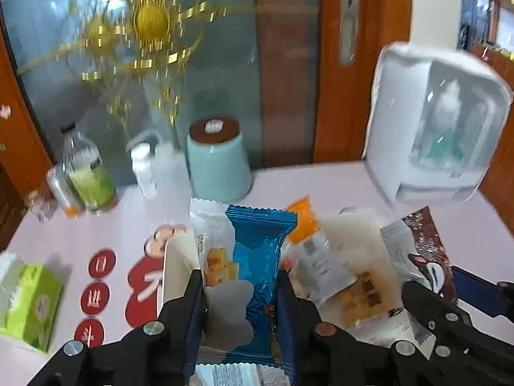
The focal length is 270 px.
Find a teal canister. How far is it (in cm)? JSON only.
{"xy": [220, 174], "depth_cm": 44.8}
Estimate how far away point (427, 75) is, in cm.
26.9
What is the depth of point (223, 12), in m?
0.366
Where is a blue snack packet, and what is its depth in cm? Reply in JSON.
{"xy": [237, 241], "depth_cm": 11.5}
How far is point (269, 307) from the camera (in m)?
0.106
